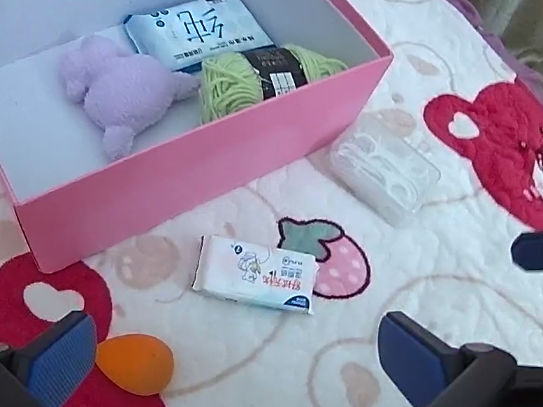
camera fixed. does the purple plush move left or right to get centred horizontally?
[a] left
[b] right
b

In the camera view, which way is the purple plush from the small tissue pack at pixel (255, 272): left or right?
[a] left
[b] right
a

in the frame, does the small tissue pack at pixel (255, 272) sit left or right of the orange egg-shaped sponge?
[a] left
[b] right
b

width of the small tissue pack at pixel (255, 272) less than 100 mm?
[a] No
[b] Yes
b

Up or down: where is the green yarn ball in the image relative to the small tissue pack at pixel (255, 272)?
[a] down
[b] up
b

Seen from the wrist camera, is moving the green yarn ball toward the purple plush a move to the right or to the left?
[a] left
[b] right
a

